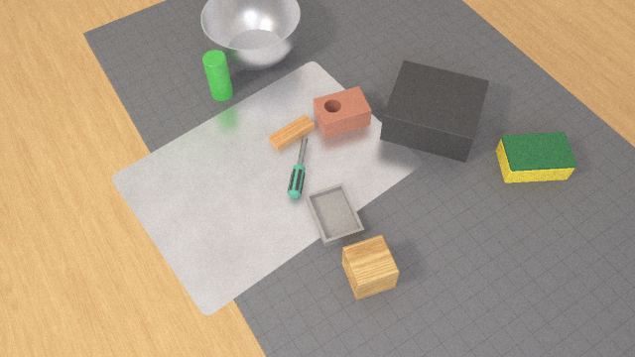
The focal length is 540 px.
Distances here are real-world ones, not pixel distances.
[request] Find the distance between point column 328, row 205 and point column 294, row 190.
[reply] Approximately 4.9 cm
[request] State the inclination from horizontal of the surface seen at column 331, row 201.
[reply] Approximately 0°
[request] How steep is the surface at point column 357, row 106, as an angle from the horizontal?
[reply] Approximately 0°
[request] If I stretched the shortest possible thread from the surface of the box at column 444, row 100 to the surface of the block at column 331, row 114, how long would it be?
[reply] Approximately 2.0 cm
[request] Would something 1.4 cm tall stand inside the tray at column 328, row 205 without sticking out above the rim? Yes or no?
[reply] No
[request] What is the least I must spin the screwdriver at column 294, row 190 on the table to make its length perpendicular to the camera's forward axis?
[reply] Approximately 82°
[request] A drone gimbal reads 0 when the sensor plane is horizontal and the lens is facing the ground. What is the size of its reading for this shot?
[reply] Approximately 32°
